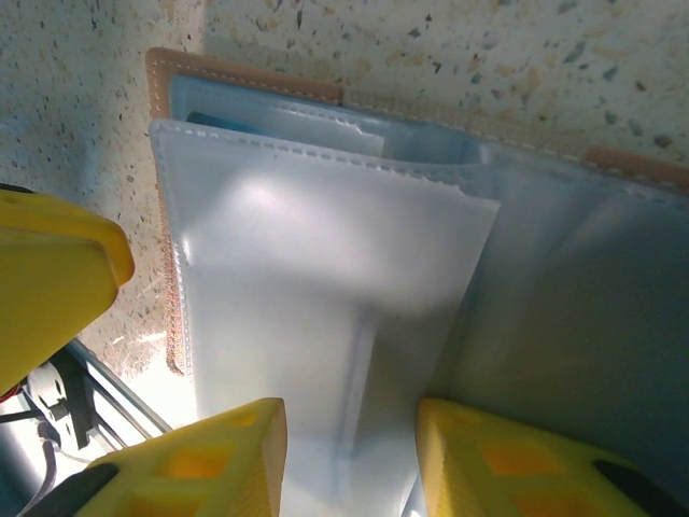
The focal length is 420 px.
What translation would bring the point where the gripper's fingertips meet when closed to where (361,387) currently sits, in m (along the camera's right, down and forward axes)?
(0.002, -0.006, 0.004)

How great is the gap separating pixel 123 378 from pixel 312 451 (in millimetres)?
133

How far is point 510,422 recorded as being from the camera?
7.6 centimetres

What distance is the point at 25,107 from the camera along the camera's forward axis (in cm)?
17.8

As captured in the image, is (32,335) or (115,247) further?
(115,247)

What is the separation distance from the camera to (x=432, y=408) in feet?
0.271

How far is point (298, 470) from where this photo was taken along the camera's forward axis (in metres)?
0.121

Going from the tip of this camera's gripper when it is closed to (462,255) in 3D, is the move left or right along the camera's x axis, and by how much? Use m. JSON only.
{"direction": "right", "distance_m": 0.019}

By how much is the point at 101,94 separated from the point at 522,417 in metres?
0.154

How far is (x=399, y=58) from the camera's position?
0.075 meters

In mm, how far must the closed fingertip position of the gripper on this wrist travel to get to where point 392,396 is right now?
10

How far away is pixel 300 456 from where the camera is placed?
119mm

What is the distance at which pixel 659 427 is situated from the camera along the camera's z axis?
6.5cm

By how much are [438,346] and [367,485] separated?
0.050 m

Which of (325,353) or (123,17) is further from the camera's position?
(123,17)

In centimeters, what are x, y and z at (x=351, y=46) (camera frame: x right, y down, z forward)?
(0.1, -4.1, 8.0)

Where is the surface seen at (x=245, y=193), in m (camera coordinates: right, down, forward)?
(-0.022, -0.016, 0.094)

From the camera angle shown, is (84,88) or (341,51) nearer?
(341,51)

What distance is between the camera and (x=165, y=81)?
11.6 centimetres

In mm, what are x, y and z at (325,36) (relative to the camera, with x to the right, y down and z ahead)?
(-4, -44, 82)

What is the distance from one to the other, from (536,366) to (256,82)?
3.25 inches

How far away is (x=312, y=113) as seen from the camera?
83 mm

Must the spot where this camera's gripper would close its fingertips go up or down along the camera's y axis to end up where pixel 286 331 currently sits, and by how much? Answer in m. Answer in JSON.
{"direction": "up", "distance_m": 0.018}

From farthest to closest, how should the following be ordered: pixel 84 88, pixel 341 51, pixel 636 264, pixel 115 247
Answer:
pixel 84 88 > pixel 115 247 > pixel 341 51 > pixel 636 264

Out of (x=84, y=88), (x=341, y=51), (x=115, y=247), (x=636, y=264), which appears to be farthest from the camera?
(x=84, y=88)

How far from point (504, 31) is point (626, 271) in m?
0.040
